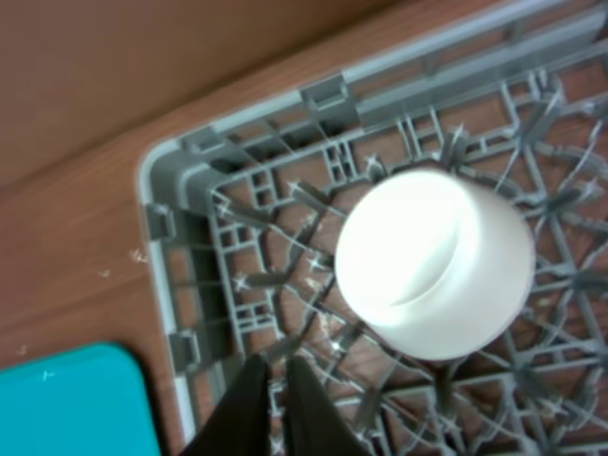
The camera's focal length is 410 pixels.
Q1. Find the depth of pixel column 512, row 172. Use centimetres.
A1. around 31.9 cm

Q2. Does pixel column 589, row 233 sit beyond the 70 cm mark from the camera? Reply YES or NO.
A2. NO

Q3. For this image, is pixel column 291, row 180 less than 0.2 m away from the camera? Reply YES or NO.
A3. NO

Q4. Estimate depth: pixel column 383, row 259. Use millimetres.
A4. around 254 mm

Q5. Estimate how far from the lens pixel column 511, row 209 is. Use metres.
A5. around 0.243 m

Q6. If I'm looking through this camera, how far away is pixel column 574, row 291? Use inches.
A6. around 11.5 in

